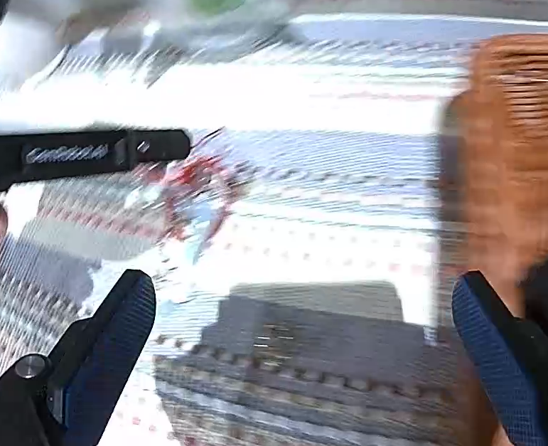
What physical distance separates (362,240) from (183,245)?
0.120 meters

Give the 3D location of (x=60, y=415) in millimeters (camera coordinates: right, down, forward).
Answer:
(-42, 39, 72)

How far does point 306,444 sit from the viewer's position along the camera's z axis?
21.4 centimetres

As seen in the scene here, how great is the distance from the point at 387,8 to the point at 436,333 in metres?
0.280

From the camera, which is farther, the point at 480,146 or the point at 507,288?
the point at 480,146

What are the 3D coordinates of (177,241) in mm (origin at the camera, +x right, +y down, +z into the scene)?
(-67, 14, 297)

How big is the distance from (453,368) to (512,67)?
0.171m

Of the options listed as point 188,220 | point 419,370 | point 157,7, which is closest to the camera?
point 419,370

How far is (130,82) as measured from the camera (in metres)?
0.396

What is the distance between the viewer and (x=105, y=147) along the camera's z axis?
0.609 feet

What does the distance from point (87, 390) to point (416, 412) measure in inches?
6.99

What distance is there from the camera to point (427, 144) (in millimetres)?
273

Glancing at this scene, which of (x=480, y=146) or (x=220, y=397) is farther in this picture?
(x=220, y=397)

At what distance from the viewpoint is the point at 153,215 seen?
313 mm

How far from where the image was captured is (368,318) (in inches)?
9.31

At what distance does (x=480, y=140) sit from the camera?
0.187 metres

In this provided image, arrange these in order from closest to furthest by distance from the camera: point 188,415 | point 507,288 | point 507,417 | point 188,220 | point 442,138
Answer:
point 507,417
point 507,288
point 188,415
point 442,138
point 188,220

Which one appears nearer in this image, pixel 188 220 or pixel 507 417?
pixel 507 417

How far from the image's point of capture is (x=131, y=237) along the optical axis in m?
0.310

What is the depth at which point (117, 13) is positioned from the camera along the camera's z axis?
475 millimetres

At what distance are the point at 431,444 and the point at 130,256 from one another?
0.229m

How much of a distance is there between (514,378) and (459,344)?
148 millimetres

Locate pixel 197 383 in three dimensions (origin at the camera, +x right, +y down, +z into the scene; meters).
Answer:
(-0.046, 0.097, 0.246)
